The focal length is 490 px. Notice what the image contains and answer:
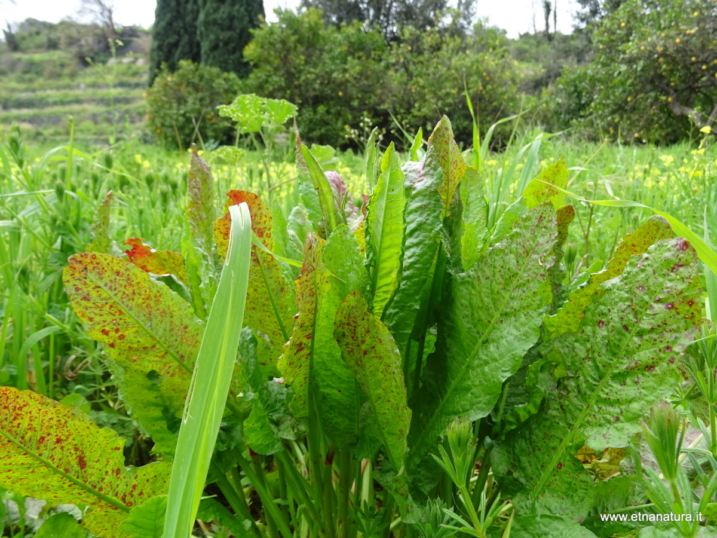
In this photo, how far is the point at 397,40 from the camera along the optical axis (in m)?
14.6

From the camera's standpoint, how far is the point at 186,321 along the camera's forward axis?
625 mm

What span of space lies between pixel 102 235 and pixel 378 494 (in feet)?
1.97

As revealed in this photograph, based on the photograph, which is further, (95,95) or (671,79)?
(95,95)

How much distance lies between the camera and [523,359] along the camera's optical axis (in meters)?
0.63

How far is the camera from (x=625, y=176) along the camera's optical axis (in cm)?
229

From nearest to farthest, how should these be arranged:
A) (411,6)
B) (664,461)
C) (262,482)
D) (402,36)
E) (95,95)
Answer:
(664,461)
(262,482)
(402,36)
(411,6)
(95,95)

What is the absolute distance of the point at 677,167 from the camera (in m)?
3.02

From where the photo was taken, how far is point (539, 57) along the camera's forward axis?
2080 cm

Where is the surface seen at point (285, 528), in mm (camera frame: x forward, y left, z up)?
(656, 98, -348)

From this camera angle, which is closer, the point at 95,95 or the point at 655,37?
the point at 655,37

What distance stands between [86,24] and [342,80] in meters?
30.2

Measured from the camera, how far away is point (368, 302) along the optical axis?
0.59 metres

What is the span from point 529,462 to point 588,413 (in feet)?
0.29

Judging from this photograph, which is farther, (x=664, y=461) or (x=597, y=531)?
(x=597, y=531)

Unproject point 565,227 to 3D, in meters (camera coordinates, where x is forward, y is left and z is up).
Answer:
(0.72, -0.31, 0.06)

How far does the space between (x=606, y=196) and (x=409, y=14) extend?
47.5ft

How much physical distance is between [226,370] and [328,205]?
0.34m

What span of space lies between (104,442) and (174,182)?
1.52 meters

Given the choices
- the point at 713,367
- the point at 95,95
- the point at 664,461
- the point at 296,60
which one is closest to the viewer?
the point at 664,461

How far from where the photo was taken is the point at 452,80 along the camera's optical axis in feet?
27.4

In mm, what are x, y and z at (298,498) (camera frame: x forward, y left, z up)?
(638, 78, -299)

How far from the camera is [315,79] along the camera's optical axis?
8.88 metres
